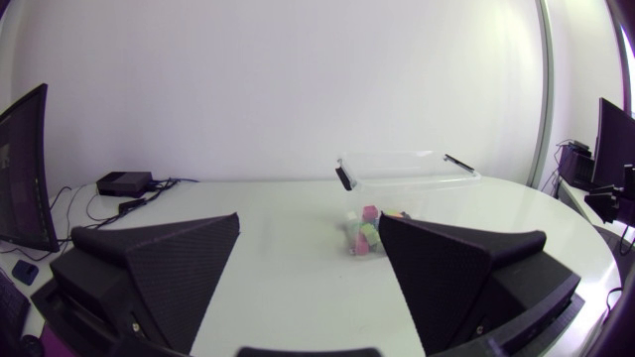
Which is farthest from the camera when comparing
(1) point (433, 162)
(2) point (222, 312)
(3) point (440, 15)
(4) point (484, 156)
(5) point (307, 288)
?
(4) point (484, 156)

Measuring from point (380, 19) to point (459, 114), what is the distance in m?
0.496

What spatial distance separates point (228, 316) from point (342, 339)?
0.177 meters

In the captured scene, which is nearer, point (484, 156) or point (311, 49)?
point (311, 49)

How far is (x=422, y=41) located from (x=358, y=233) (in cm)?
71.3

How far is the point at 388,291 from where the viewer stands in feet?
1.080

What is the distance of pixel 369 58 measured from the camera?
0.677 metres

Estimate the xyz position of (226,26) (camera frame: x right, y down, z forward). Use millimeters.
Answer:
(-267, -444, 606)

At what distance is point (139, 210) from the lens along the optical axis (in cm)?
54.2

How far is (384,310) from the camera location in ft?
0.951

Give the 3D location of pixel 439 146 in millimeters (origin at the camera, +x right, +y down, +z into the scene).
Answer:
(529, -63, 800)

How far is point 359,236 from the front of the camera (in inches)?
15.32

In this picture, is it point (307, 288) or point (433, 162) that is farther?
point (433, 162)

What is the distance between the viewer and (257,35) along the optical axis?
0.627m

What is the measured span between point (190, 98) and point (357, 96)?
1.866ft

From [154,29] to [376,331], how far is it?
3.407 ft

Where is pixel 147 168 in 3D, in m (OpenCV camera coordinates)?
(-0.648, 0.025, 0.740)

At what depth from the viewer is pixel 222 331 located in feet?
0.811

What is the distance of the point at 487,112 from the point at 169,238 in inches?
44.99

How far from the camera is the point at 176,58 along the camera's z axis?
2.040ft

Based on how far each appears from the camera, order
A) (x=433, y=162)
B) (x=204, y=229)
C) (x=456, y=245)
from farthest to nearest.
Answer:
(x=433, y=162)
(x=204, y=229)
(x=456, y=245)

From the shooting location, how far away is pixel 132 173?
0.676 metres
